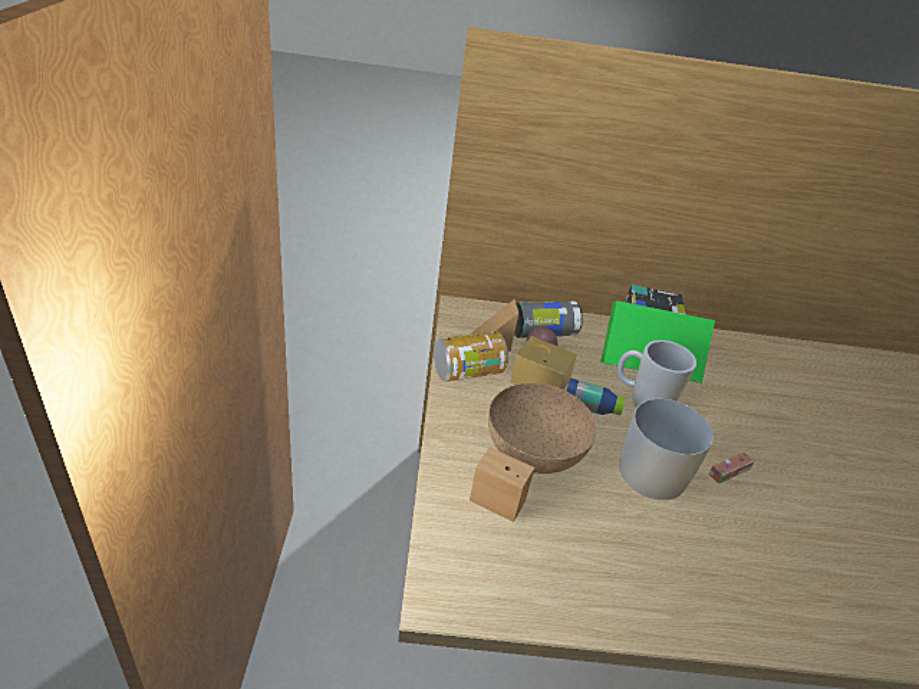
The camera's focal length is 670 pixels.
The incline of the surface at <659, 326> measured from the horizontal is 53 deg.
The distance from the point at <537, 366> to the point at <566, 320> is 6.5 in.
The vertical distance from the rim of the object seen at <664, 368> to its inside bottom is 3.9 in.
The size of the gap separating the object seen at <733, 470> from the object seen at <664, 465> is 1.5 in.
